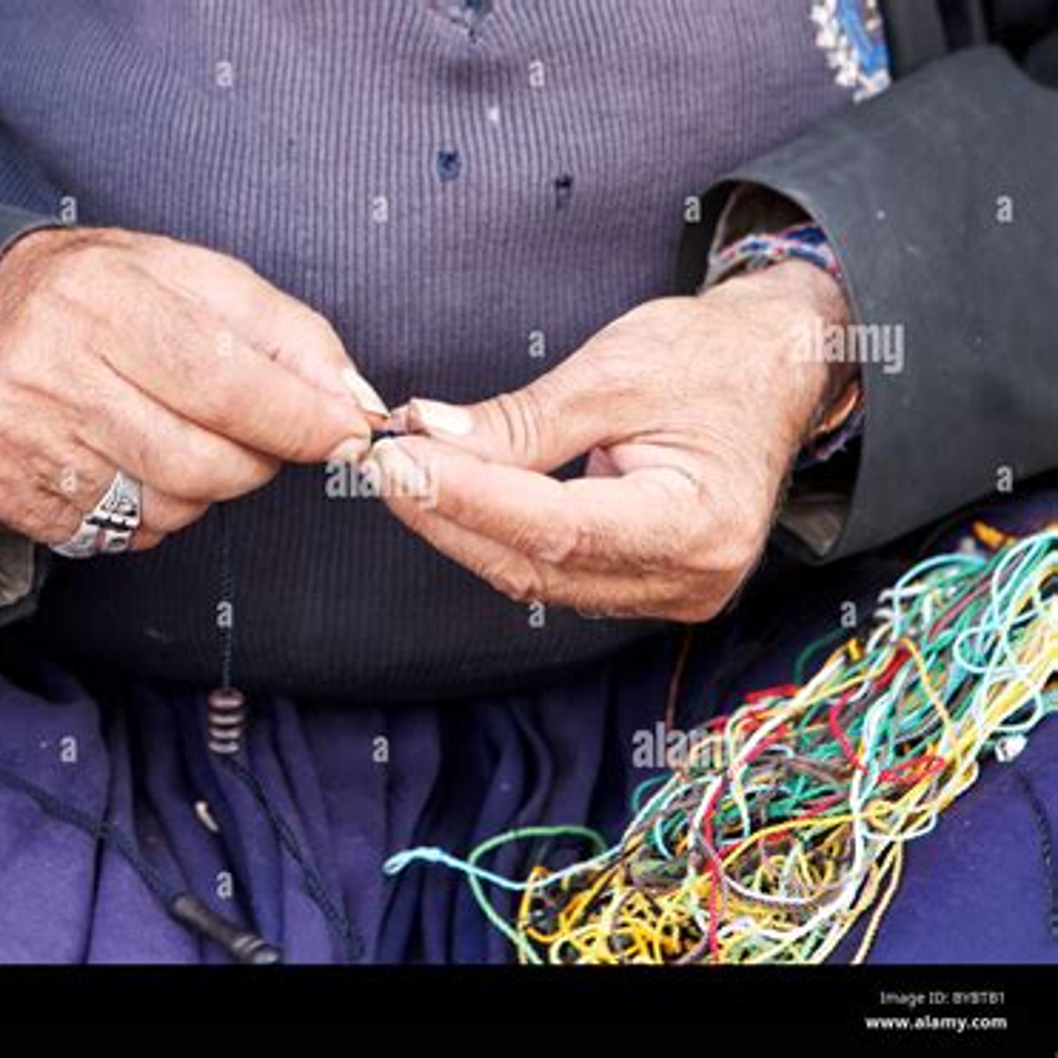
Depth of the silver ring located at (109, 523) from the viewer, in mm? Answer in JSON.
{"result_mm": 992}

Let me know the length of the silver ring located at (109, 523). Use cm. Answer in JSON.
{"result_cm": 2.7}

